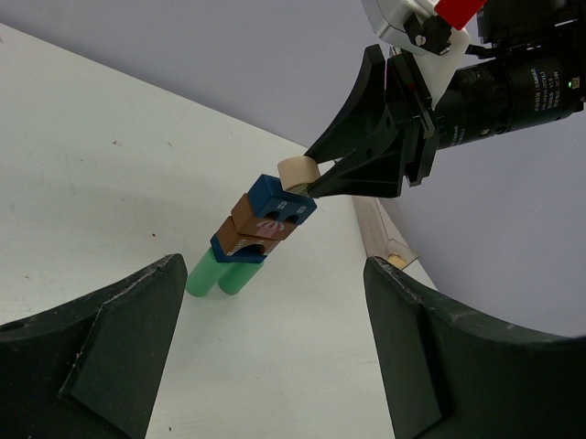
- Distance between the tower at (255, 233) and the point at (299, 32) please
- About 19.5 inches
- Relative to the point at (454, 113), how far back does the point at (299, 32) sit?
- About 16.8 inches
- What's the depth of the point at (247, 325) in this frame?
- About 16.6 inches
